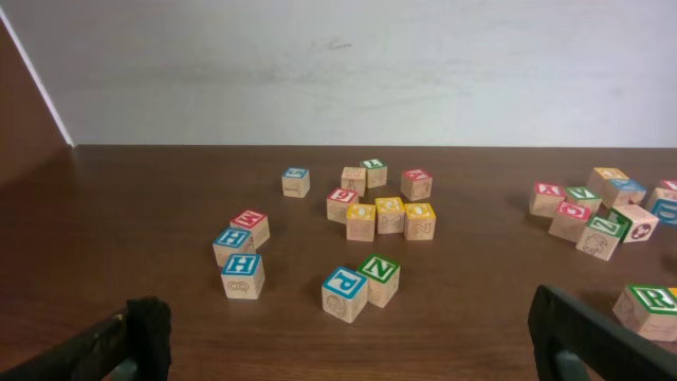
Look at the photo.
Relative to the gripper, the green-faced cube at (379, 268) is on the right.
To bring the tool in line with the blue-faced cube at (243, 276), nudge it left.
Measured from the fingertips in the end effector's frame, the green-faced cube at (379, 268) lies 3.6 cm to the right, 12.6 cm down and 17.6 cm forward.
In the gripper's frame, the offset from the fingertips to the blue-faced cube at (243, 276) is 8.4 cm to the left, 12.9 cm down and 16.8 cm forward.
